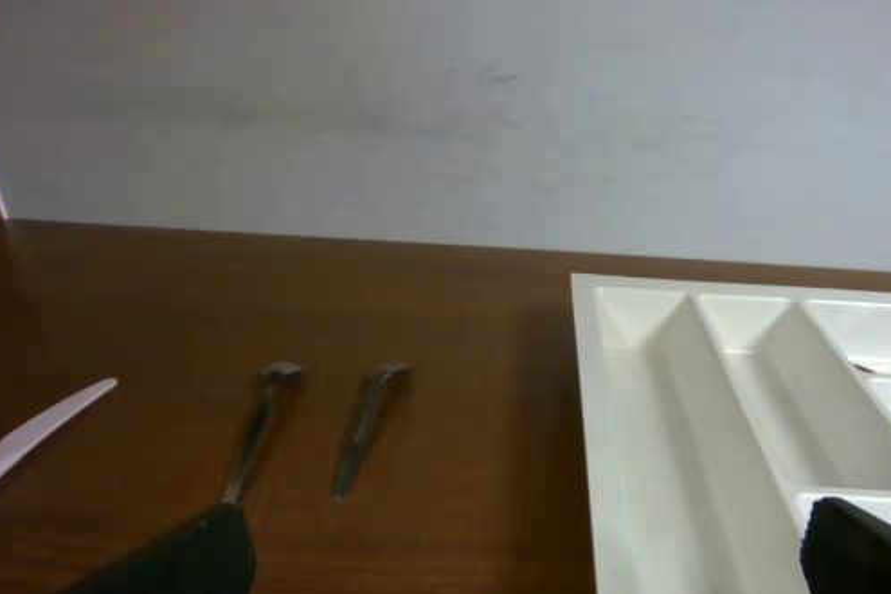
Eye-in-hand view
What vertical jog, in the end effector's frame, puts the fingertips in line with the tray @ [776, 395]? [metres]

The up/down move of the end effector in its own frame that lines it up with the tray @ [776, 395] is 0.162 m down.

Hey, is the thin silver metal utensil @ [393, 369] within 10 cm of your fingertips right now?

no

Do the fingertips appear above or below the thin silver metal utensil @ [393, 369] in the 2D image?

The fingertips appear below the thin silver metal utensil @ [393, 369] in the 2D image.

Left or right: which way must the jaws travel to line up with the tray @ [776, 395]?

Right for the tray @ [776, 395].

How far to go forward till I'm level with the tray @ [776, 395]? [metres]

Around 0.292 m to go.

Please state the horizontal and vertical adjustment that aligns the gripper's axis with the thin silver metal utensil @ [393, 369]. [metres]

You'd move 0.101 m to the left and 0.141 m down.

